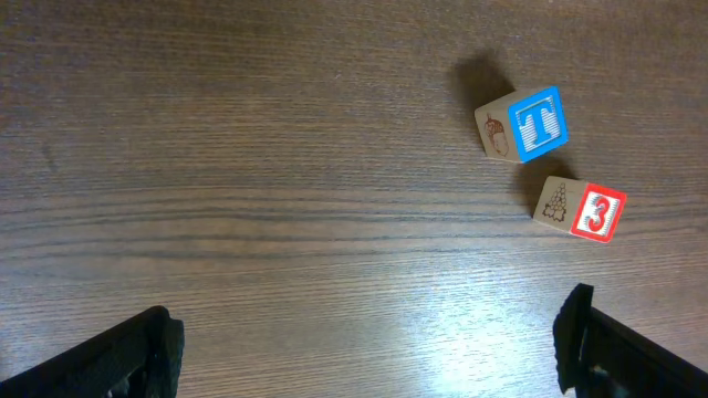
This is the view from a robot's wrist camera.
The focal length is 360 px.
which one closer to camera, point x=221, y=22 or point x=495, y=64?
Going with point x=221, y=22.
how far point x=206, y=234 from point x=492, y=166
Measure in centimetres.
Looks like 16.6 cm.
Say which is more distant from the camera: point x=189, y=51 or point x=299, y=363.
point x=299, y=363
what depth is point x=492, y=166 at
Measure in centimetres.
Close to 21.3 cm.
